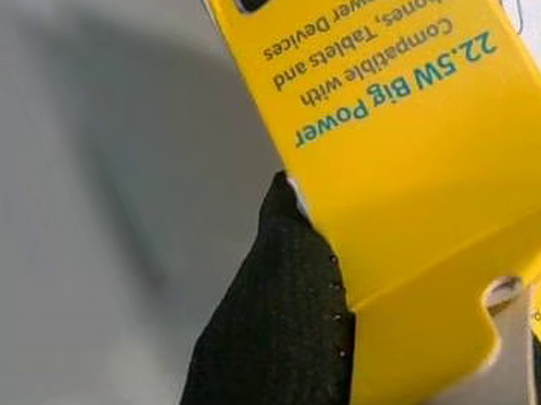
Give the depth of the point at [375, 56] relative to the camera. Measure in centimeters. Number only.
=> 7.7
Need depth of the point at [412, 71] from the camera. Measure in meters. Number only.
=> 0.075
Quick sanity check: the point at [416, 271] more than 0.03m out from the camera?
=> yes
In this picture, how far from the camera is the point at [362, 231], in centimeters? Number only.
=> 7.3
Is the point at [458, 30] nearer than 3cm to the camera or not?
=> no
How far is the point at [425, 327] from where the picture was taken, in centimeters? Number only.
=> 6.5
